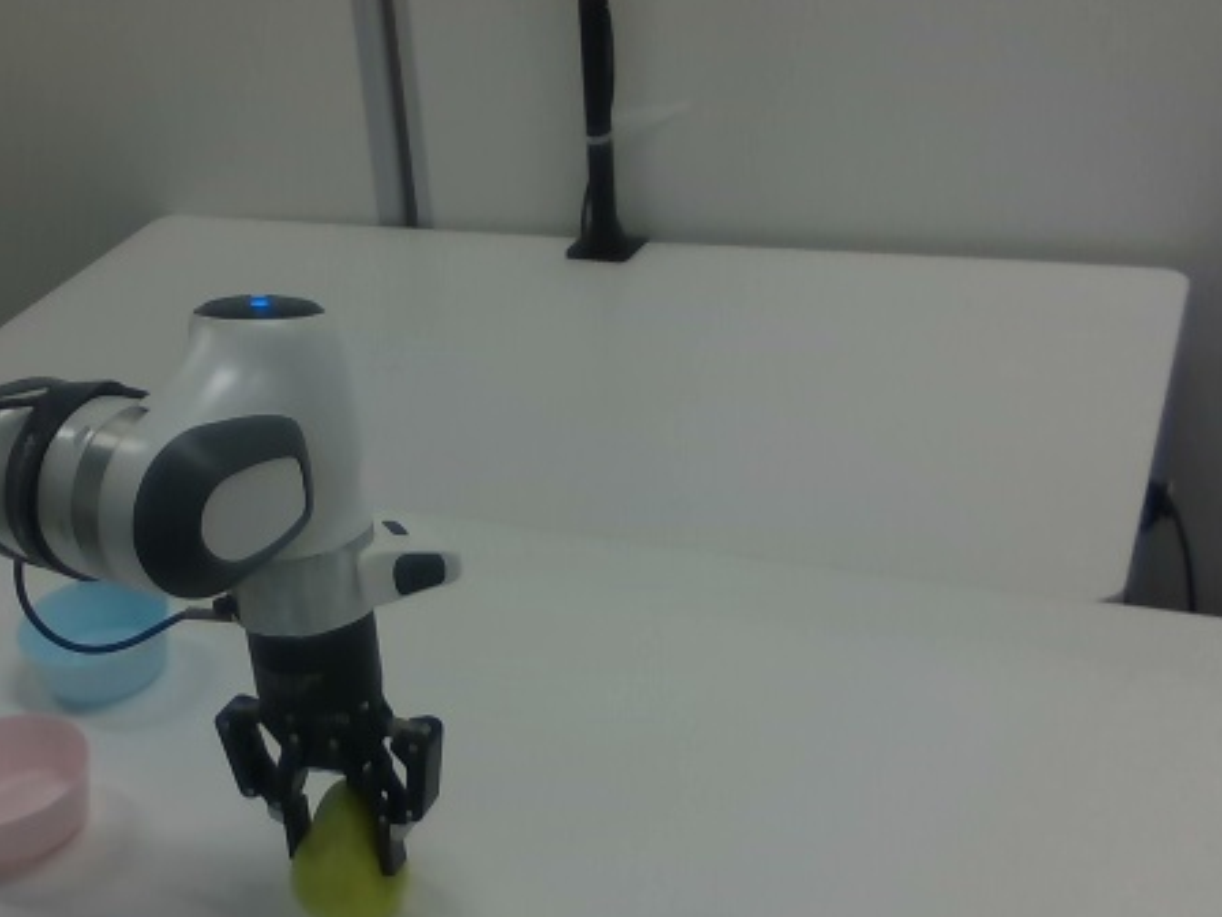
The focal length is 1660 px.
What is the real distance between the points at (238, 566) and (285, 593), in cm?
7.4
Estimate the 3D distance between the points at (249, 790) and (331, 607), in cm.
16.5
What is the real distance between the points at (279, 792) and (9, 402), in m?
0.29
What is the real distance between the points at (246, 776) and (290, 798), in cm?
3.0
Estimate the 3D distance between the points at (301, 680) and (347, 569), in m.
0.07
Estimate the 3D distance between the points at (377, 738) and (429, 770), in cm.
3.7
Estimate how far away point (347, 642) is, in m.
0.92
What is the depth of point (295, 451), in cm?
83.4
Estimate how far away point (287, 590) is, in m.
0.89
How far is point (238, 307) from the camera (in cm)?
84.2
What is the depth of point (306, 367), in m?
0.85
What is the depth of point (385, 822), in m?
0.97
